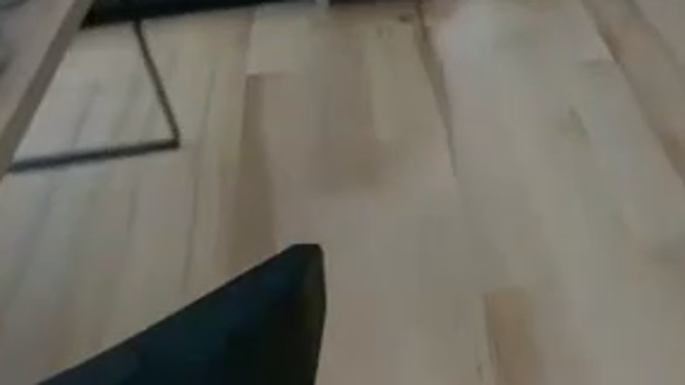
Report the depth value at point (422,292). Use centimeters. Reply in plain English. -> Along the camera's viewing axis, point (422,292) is 41.9 centimeters out.
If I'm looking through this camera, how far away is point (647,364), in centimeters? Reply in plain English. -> The camera is separated from point (647,364) by 35.7 centimeters.
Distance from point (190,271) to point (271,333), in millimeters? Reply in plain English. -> The direct distance between point (271,333) and point (190,271) works out to 386 millimeters.
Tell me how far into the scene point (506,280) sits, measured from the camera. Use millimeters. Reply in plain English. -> Seen from the camera, point (506,280) lies at a depth of 415 millimeters.
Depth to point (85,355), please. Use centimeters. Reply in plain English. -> Measured from the camera, point (85,355) is 43.2 centimeters away.
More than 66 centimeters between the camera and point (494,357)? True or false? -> false
